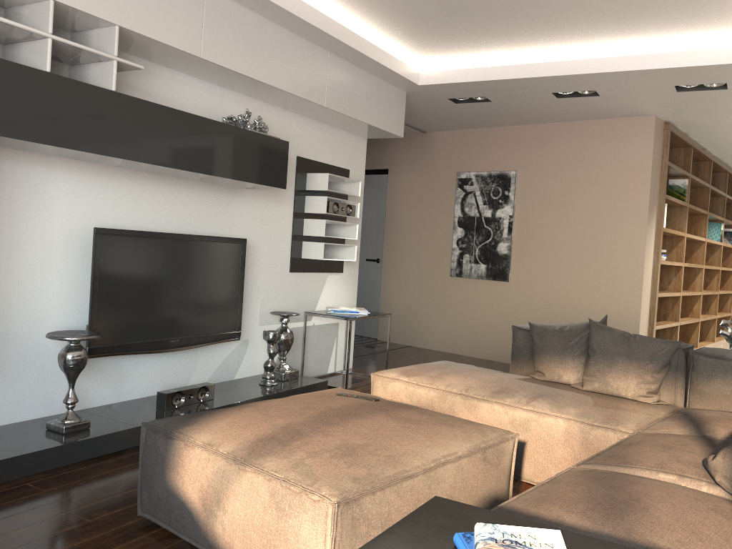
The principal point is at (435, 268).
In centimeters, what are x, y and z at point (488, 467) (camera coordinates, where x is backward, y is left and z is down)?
(-239, -20, 76)

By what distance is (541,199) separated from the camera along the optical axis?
6.42 metres

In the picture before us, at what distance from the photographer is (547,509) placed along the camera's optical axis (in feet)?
5.60

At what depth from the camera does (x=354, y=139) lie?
554 cm

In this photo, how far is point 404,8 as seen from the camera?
413 cm

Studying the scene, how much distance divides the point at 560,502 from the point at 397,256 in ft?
19.3

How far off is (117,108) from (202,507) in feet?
6.66

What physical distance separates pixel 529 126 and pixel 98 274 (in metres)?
4.49

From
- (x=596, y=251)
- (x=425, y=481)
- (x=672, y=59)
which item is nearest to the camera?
(x=425, y=481)

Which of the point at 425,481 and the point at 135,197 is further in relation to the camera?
the point at 135,197

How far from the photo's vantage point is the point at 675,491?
1.85 metres

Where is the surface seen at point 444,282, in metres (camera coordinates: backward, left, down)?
(-7.11, -0.11, 0.16)

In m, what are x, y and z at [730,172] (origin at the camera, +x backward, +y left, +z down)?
(-8.25, -3.87, -1.25)

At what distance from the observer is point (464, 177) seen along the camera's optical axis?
22.8 feet

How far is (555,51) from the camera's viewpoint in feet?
15.6

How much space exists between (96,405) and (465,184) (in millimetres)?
4422

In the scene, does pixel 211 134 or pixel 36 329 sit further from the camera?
pixel 211 134

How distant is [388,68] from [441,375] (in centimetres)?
256

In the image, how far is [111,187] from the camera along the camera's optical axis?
351 centimetres

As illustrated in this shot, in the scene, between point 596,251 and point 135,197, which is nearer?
point 135,197

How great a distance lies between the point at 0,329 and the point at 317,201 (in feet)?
7.80

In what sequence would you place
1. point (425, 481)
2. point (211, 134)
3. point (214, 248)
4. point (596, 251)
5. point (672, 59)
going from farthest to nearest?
point (596, 251)
point (672, 59)
point (214, 248)
point (211, 134)
point (425, 481)

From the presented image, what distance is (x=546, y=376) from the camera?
11.5 ft
